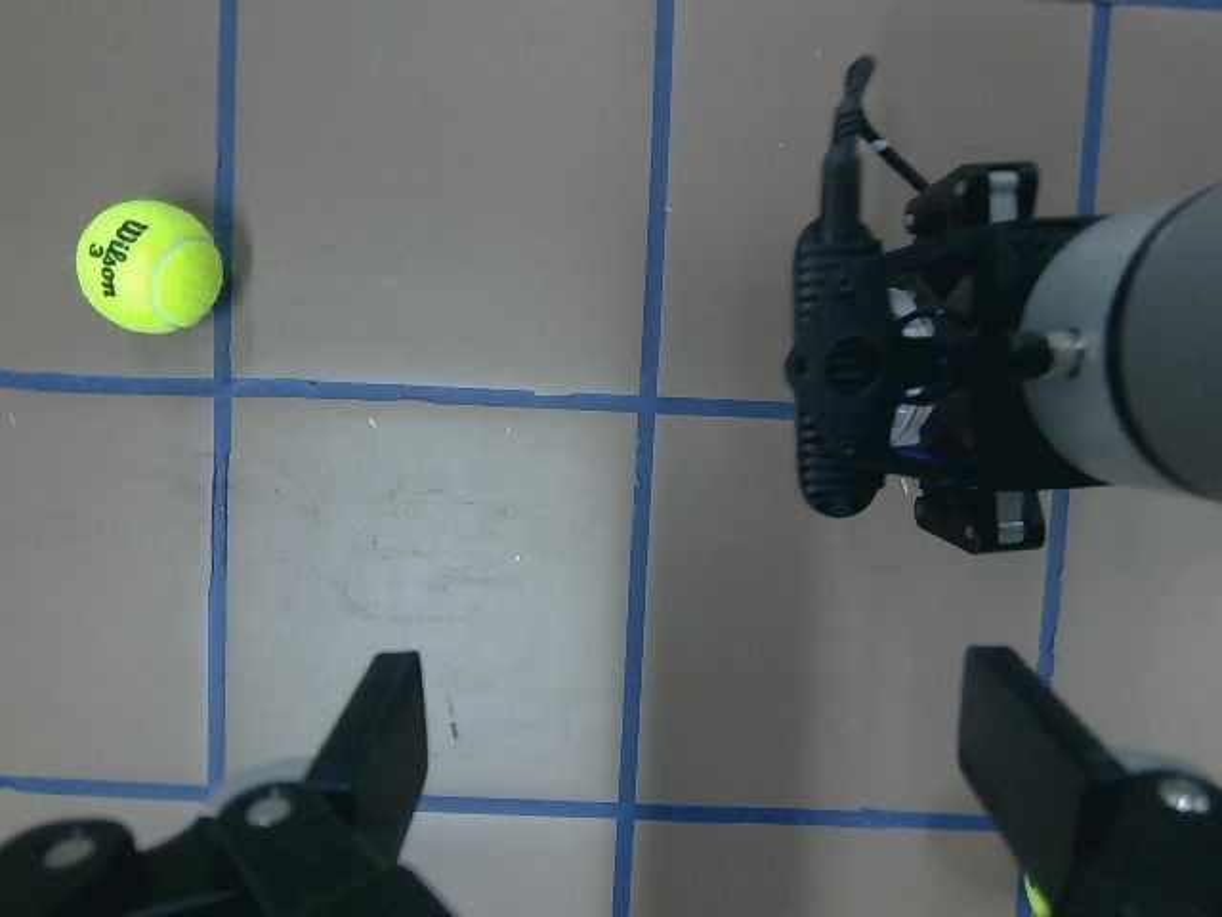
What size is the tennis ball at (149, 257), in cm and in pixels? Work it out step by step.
Actual size ≈ 6.6 cm
Edges: (149, 201), (149, 333)
Size in the image = 333 − 201 = 132 px
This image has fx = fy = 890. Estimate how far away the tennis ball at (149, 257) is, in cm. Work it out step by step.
Depth = focal length × actual size / size in the image = 890 × 6.6 / 132 = 44.5 cm
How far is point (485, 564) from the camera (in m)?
0.510
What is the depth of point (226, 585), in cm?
50.9
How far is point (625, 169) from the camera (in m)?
0.494
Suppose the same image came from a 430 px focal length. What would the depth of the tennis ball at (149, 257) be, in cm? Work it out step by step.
Depth = focal length × actual size / size in the image = 430 × 6.6 / 132 = 21.5 cm
